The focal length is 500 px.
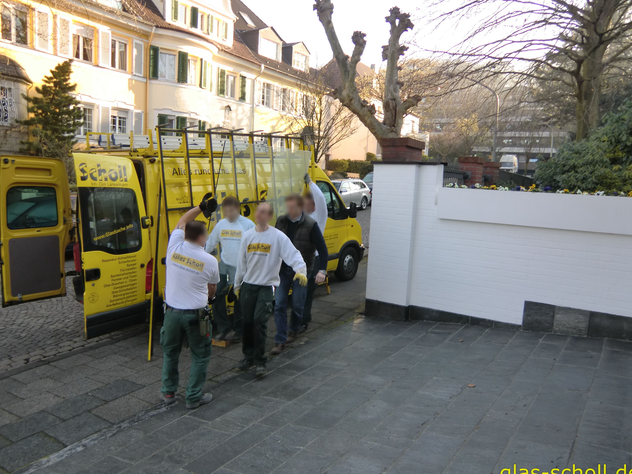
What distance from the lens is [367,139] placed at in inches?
1638

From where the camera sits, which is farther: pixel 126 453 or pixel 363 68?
pixel 363 68

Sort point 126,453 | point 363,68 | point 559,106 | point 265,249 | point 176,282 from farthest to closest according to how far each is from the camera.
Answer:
point 363,68, point 559,106, point 265,249, point 176,282, point 126,453

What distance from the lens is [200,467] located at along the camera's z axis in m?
3.28

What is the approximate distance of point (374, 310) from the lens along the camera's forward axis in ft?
23.3

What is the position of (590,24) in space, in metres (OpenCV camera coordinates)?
(6.30, -4.87, 11.55)

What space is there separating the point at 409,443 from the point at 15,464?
2.78 metres

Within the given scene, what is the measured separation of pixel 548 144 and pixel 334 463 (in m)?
41.2

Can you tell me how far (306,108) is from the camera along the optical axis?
70.2ft

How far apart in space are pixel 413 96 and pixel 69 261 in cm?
866

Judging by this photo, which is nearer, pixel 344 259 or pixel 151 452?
pixel 151 452

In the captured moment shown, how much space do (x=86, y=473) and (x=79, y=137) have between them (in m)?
19.3

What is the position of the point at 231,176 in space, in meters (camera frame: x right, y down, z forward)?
(-1.14, -0.81, 6.76)

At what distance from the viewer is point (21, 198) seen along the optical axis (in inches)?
250

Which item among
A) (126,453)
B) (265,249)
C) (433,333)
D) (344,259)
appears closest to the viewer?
(126,453)

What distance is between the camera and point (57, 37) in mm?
18142

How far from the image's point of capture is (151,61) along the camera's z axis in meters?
22.9

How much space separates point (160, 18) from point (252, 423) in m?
24.2

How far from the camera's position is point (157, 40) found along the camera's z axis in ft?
75.4

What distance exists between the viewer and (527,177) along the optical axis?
16.4m

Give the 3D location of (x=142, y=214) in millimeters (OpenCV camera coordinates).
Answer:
(-2075, -264, 5970)

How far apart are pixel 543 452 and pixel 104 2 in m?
24.2
